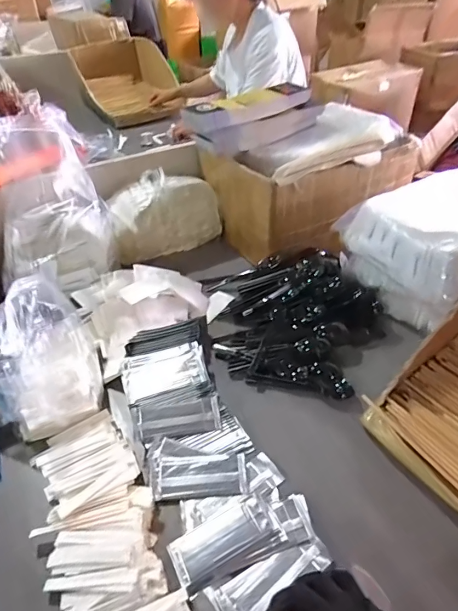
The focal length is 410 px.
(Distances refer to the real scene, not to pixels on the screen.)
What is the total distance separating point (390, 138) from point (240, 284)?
0.477 m

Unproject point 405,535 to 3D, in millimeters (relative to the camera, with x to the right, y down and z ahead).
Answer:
(208, 270, 477)

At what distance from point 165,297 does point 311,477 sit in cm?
39.0

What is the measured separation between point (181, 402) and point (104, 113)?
1545 millimetres

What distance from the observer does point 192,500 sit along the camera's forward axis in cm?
51.1

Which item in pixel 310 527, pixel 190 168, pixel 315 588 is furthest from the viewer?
pixel 190 168

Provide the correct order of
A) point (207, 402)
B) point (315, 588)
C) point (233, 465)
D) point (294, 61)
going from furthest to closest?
point (294, 61)
point (207, 402)
point (233, 465)
point (315, 588)

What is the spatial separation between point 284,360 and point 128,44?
6.396 ft

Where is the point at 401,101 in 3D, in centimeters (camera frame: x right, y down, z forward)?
(86.4, -101.7, 202.6)

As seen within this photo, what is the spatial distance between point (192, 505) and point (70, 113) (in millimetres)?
2052

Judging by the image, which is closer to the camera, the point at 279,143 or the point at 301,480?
the point at 301,480

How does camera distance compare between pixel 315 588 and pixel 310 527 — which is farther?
pixel 310 527

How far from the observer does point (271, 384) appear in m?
0.649

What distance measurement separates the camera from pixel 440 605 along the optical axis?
0.430m

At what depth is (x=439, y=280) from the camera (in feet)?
2.059

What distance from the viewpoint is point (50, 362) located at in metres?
0.593

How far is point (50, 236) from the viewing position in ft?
2.547

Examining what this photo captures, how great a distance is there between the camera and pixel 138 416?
0.573 m

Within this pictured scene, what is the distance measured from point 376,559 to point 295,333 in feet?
1.082

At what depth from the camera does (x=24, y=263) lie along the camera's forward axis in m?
0.773

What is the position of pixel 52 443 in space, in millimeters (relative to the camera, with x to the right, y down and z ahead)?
(-252, 196, 577)

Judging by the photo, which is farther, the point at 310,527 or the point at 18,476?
the point at 18,476

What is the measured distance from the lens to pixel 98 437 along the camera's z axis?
1.768ft
